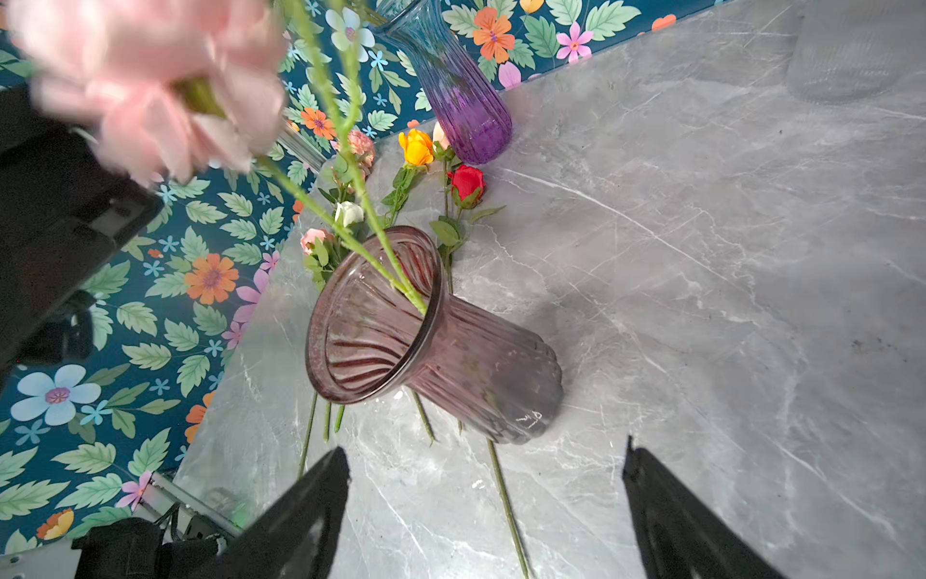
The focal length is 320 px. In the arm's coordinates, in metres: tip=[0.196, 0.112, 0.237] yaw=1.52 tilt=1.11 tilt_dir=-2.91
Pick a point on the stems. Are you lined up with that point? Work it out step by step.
Stems: pixel (381, 261)
Where the gripper would land if it went straight down: (623, 487)
Offset right in the picture ≈ -0.084 m
Offset up in the picture ≈ 0.112 m
Picture right, in the arm's axes = (cos(yaw), sin(yaw)) = (cos(1.52), sin(1.52)) = (0.051, 0.999)
Picture up, in the arm's axes = (-sin(yaw), cos(yaw)) = (-0.999, 0.051)
Move = offset right × picture right + offset up × picture up = -0.084 × (0.051, 0.999) + 0.112 × (-0.999, 0.051) = (-0.116, -0.078) m
New position = tip + move = (0.196, 0.112) + (-0.116, -0.078) = (0.080, 0.034) m
Length of the move = √((-0.116)² + (-0.078)²) = 0.140 m
Lined up (within 0.02 m)? 0.140 ≥ 0.02, so no
